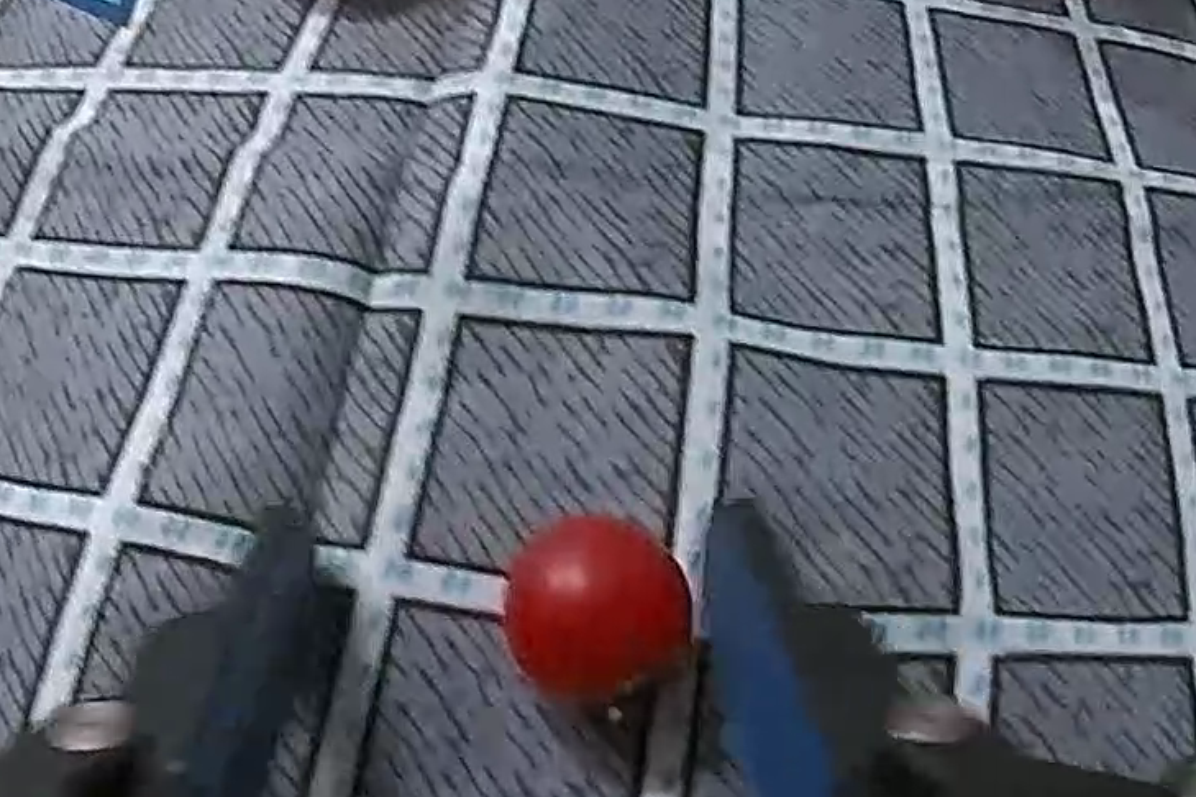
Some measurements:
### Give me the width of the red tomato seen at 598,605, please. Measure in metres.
That'd be about 0.021 metres.

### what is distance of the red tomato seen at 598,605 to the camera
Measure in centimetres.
Depth: 10.7 centimetres.

